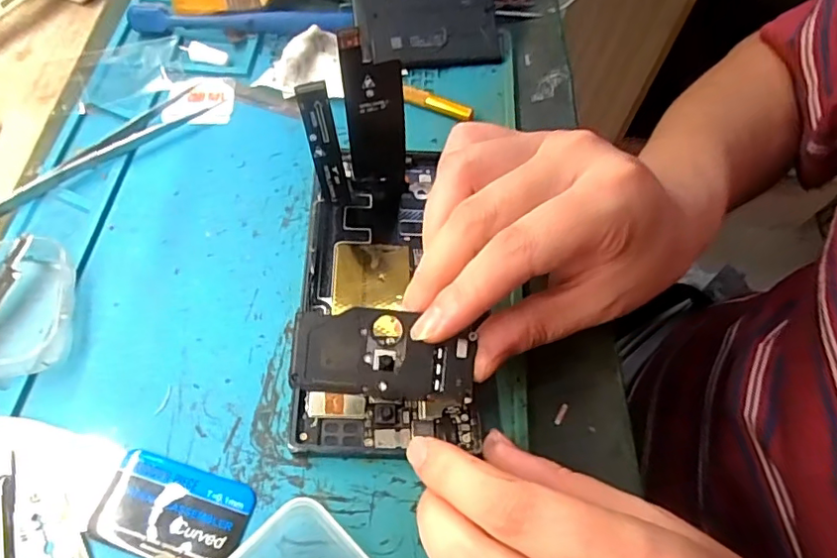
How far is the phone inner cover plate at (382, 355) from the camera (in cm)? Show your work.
Endpoints: (293, 343), (474, 361)
Real size ≈ 6.9 cm
Size in pixels = √((474 - 293)² + (361 - 343)²) = 182 px
Focal length ≈ 550 px
Depth = focal length × real size / size in pixels = 550 × 6.9 / 182 = 20.9 cm
